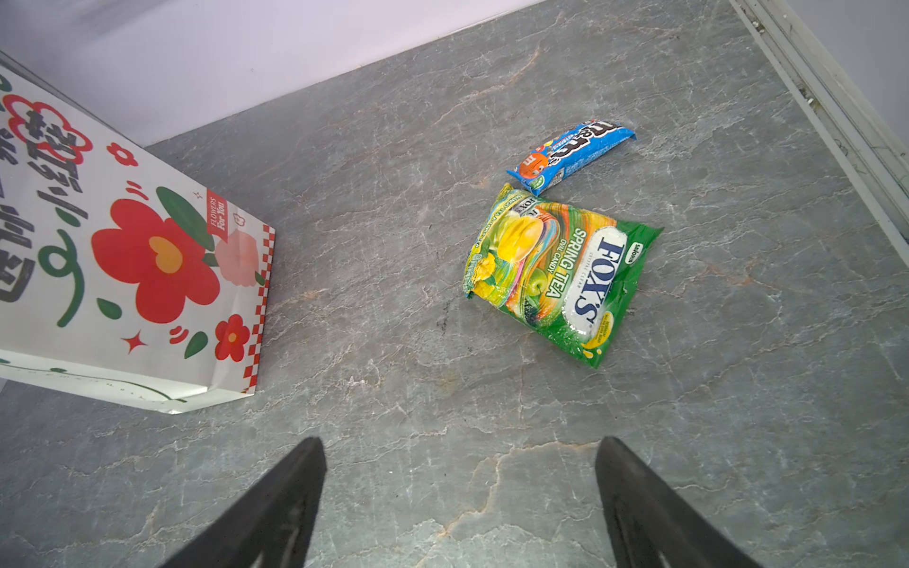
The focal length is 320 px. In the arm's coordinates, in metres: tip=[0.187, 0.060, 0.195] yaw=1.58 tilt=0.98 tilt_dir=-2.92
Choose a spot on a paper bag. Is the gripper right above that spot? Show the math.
Paper bag: pixel (123, 270)
Where the gripper would land: (529, 452)
Error right in the image ≈ -0.294 m
Error up in the image ≈ 0.125 m
Image right, in the arm's axes = (cos(yaw), sin(yaw)) = (cos(1.58), sin(1.58)) = (-0.009, 1.000)
Image up, in the arm's axes = (-sin(yaw), cos(yaw)) = (-1.000, -0.009)
Move = error right × image right + error up × image up = -0.294 × (-0.009, 1.000) + 0.125 × (-1.000, -0.009) = (-0.122, -0.295) m
Target = tip + move = (0.187, 0.060) + (-0.122, -0.295) = (0.065, -0.235) m
Length of the move = √((-0.122)² + (-0.295)²) = 0.319 m
Lined up (within 0.02 m)? 0.319 ≥ 0.02, so no
